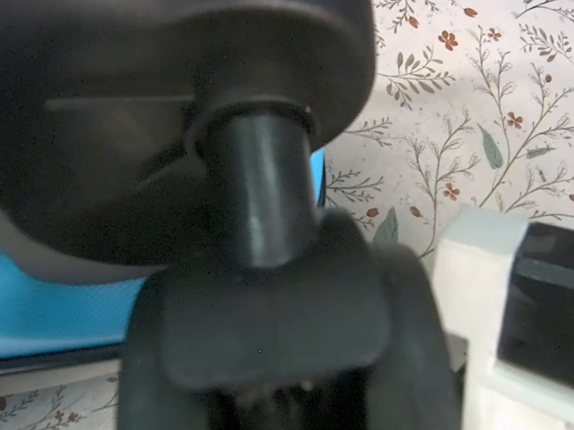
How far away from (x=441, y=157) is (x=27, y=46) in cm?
31.0

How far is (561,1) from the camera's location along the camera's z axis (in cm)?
40.9

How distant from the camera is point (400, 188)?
0.317 m

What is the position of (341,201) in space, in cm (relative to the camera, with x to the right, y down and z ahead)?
(3.6, -0.9, 30.6)

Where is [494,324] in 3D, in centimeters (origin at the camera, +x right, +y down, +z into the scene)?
(5.3, 2.6, 12.0)

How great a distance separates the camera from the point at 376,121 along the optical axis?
0.329 metres

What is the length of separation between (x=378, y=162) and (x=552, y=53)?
200mm

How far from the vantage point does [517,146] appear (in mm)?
349

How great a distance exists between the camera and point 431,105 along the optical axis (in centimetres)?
34.4

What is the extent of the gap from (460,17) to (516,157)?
121 millimetres

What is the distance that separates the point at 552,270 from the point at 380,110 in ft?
0.782

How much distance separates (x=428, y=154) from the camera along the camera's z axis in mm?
330

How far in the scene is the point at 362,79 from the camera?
6.8 cm

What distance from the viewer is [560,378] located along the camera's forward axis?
116 mm

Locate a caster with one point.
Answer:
(267, 322)
